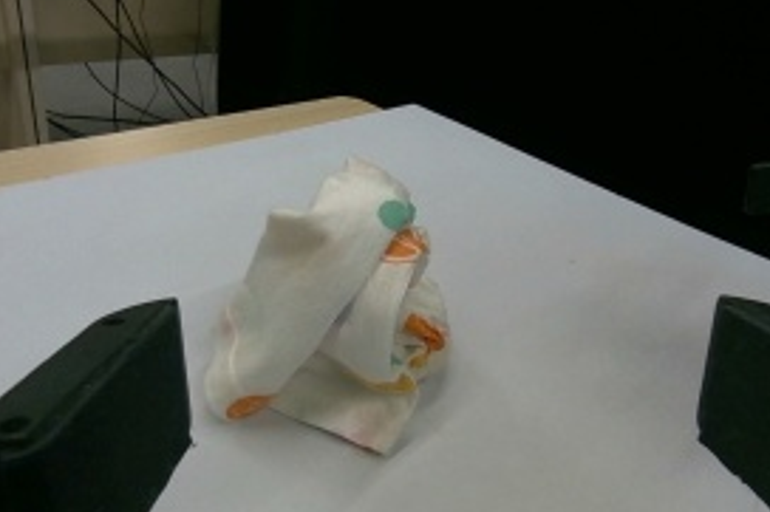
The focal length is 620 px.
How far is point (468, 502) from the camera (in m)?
0.262
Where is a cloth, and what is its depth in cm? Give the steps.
Position in the image: (332, 346)
Endpoints: (295, 417), (404, 187)
Span in pixels = √((404 - 295)² + (417 - 187)²) = 255 px
Actual span ≈ 11.4 cm
Depth = focal length · actual span / span in pixels = 620 · 11.4 / 255 = 27.7 cm
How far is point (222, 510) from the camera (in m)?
0.240
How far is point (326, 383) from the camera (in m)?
0.280
